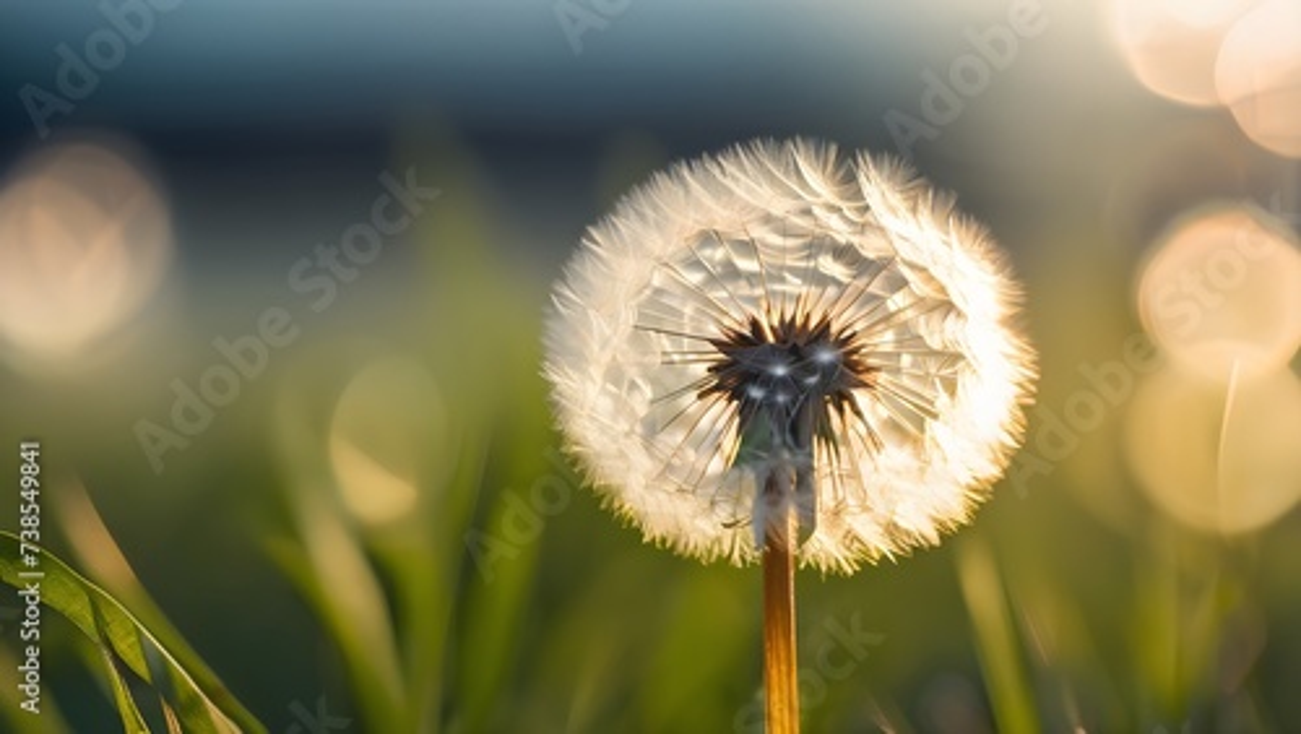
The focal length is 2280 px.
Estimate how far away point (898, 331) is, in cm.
22.8
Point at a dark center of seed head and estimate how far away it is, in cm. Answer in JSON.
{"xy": [789, 376], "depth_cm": 20.8}
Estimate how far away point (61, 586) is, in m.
0.20
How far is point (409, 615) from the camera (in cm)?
25.7
